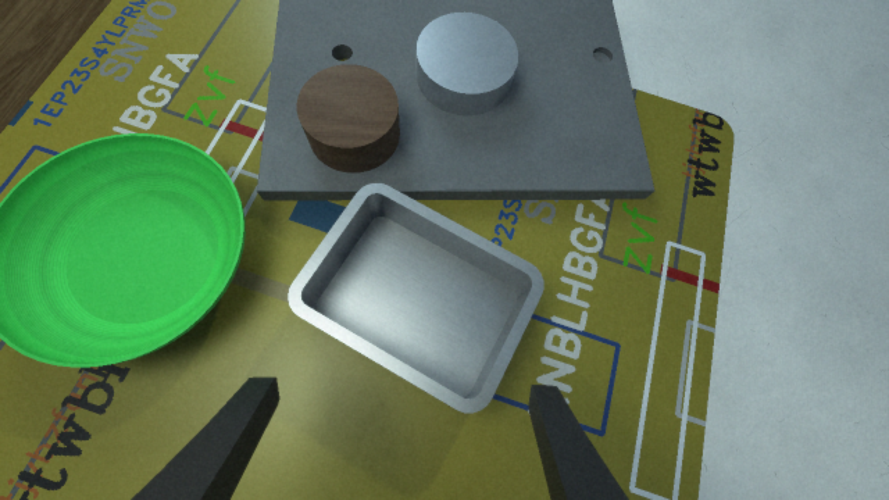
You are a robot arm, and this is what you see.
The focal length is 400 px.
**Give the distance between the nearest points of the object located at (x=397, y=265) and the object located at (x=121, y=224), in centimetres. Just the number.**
2.5

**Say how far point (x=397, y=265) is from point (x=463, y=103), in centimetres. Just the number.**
8.5

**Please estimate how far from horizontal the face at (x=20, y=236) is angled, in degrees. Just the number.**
49

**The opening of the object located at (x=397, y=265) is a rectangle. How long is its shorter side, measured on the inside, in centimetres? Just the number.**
5.3

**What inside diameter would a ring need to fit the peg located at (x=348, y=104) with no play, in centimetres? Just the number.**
4.4

